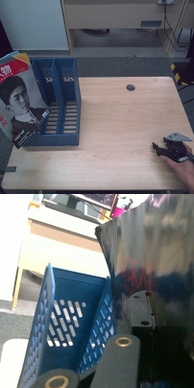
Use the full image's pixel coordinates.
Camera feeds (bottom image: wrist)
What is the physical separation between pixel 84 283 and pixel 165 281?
9.20 inches

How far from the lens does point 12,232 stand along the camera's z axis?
4.757 ft

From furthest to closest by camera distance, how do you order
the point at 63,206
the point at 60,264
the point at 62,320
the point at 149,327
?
the point at 63,206
the point at 60,264
the point at 62,320
the point at 149,327

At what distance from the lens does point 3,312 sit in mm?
1664

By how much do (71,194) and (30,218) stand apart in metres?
0.573

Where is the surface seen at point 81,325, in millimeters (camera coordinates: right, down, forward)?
(-24, 54, 338)

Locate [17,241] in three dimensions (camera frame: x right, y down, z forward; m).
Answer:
(-0.512, -0.326, 1.483)

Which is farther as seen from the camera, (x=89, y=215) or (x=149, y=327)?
(x=89, y=215)

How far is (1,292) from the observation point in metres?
1.646

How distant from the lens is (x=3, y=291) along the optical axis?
1647 mm

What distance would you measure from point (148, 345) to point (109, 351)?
0.025m

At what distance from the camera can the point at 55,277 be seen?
29.0 centimetres

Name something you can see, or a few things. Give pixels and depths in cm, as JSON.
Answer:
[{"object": "blue file holder", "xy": [66, 321], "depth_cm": 32.9}]

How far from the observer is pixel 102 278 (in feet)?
1.010

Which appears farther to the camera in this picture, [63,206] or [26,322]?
[63,206]

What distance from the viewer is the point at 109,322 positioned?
0.280m

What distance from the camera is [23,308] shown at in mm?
1777

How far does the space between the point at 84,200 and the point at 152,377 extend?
1.972 metres
